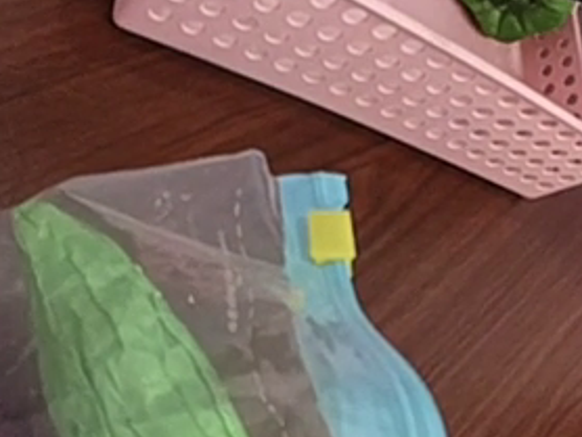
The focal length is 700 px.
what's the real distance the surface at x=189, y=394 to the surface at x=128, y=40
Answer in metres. It's about 0.181 meters.
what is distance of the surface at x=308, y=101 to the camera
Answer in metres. 0.323 meters.
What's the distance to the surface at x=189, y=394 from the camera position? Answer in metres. 0.149 meters or so.
